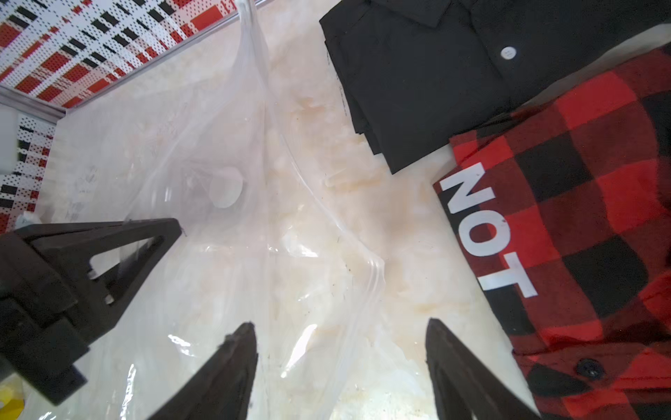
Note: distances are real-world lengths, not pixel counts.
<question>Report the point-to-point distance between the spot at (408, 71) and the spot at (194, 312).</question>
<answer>Approximately 37.3 cm.</answer>
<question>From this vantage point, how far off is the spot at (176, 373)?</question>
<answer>It's roughly 29.5 cm from the lens.</answer>
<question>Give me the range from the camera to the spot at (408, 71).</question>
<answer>Roughly 24.5 cm from the viewpoint.</answer>
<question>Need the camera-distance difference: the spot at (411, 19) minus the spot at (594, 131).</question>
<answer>It's 8.3 cm farther away.</answer>
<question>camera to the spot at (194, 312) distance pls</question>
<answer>Looks like 30.7 cm.</answer>
